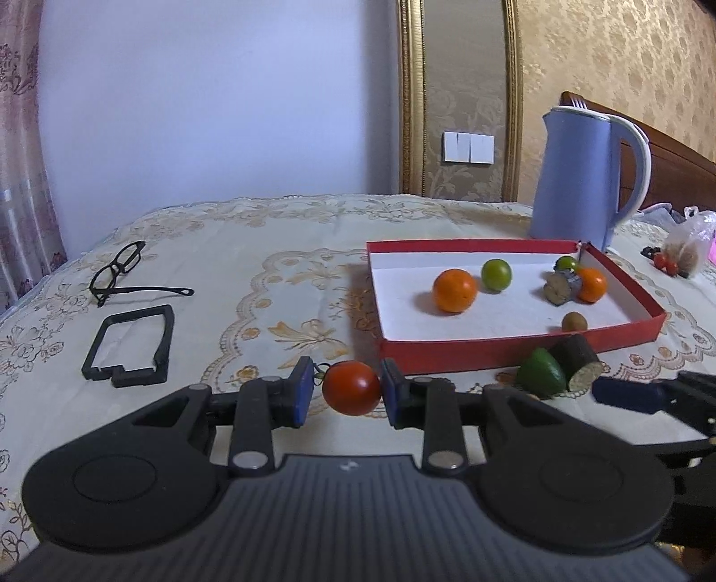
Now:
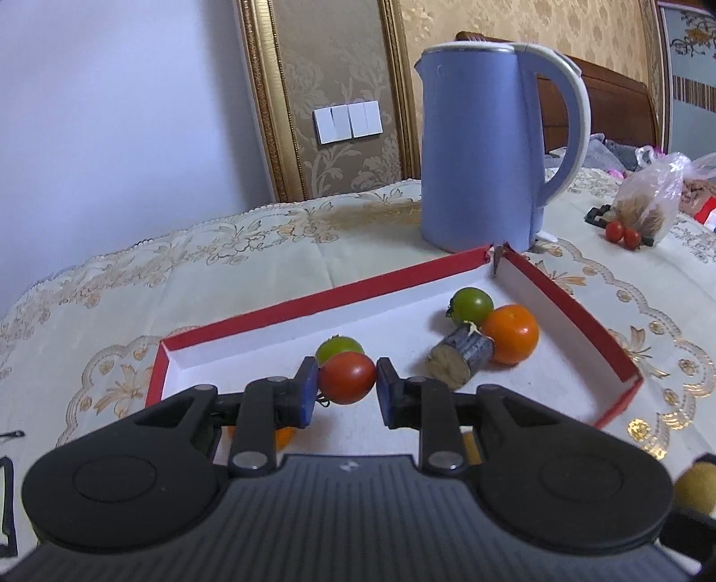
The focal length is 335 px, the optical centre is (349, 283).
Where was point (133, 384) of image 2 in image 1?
[325, 272]
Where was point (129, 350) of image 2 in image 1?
[314, 255]
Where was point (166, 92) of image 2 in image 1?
[321, 83]
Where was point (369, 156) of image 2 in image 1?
[479, 180]
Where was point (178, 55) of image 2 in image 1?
[337, 55]
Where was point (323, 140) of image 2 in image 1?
[446, 158]
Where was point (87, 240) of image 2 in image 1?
[217, 188]
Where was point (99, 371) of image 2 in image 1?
[282, 264]
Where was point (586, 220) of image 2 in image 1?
[642, 253]
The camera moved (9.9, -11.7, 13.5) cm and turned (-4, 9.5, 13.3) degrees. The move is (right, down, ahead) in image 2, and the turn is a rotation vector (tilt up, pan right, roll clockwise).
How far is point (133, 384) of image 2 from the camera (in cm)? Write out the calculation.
In image 1: (325, 272)
Lens distortion: too large to triangulate
Depth by eye ≈ 24.8 cm
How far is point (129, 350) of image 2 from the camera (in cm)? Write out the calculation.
In image 1: (314, 255)
Lens distortion: too large to triangulate
Depth by eye ≈ 28.9 cm
